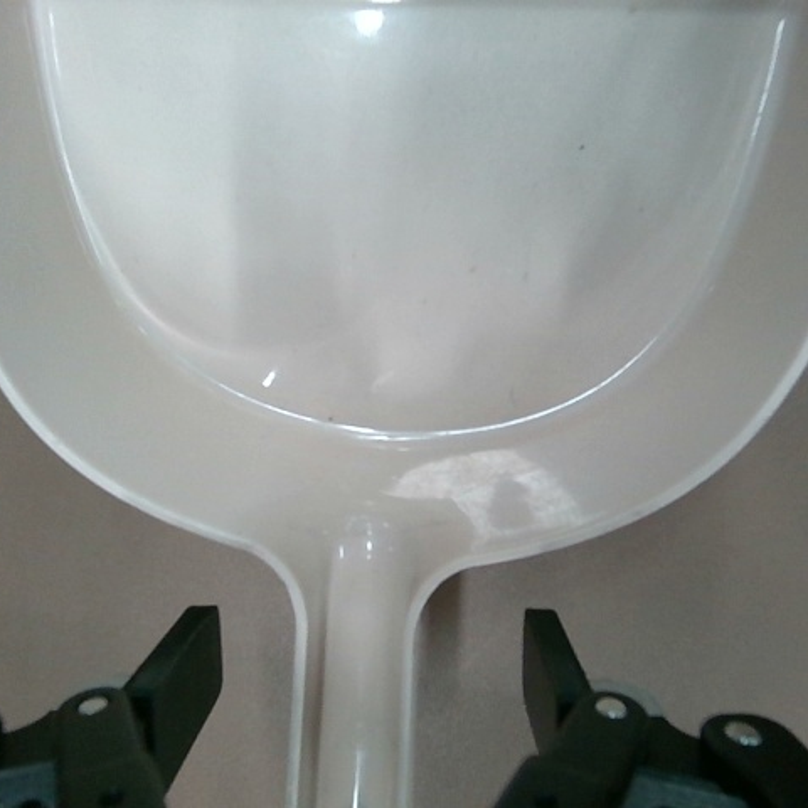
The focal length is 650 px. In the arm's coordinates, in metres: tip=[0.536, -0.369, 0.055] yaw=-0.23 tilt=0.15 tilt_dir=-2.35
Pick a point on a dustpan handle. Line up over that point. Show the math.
Dustpan handle: pixel (366, 675)
Going straight down, the gripper lands at: (380, 615)
Offset right in the image ~ -0.004 m
Offset up in the image ~ -0.015 m
Image right, in the arm's axes = (cos(yaw), sin(yaw)) = (cos(-0.23), sin(-0.23)) = (0.974, -0.228)
Image up, in the arm's axes = (-sin(yaw), cos(yaw)) = (0.228, 0.974)
Move = offset right * image right + offset up * image up = -0.004 * (0.974, -0.228) + (-0.015) * (0.228, 0.974) = (-0.007, -0.014) m
New position = tip + move = (0.536, -0.369) + (-0.007, -0.014) = (0.529, -0.383) m
Length of the move = sqrt((-0.007)**2 + (-0.014)**2) = 0.016 m
Lined up to begin with (within 0.02 m)? 0.016 < 0.02, so yes
